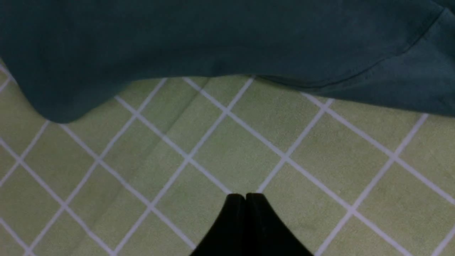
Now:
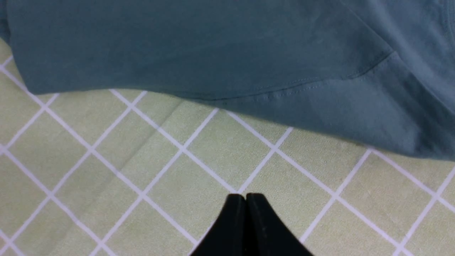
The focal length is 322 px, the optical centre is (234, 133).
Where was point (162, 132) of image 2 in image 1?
[204, 94]
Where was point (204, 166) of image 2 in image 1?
[249, 129]
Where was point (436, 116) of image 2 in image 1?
out of view
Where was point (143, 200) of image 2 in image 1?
[188, 163]
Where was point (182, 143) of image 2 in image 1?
[225, 105]
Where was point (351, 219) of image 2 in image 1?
[412, 182]
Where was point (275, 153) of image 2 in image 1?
[325, 112]
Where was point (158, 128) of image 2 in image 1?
[200, 91]
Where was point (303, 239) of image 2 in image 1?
[357, 204]
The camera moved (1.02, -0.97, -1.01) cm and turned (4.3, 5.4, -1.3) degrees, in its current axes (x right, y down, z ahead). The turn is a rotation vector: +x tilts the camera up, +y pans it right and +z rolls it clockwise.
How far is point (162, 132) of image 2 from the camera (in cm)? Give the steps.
Match in image 1: (204, 94)
Lens distortion: small
With the camera's turn undone = (204, 94) rotated by (-4.3, -5.4, 1.3) degrees = (174, 117)
Shift in y = 117 - 132 = -15 px
Pixels from centre = 117 - 133 = -16 px
Depth = (focal length × move down - pixels from centre × move ahead) / shift = (322 × (-0.97) - (-16) × (-1.01)) / (-15) = (-312.34 - 16.16) / (-15) = -328.5 / (-15) = 21.9 cm
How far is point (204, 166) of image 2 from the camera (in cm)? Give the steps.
Match in image 1: (249, 129)
Lens distortion: small
With the camera's turn undone = (249, 129) rotated by (-4.3, -5.4, 1.3) degrees = (218, 153)
Shift in x = 218 - 204 = 14 px
Pixels from centre = 218 - 234 = -16 px
Depth = (focal length × move right - pixels from centre × move ahead) / shift = (322 × 1.02 - (-16) × (-1.01)) / 14 = (328.44 - 16.16) / 14 = 312.28 / 14 = 22.3 cm
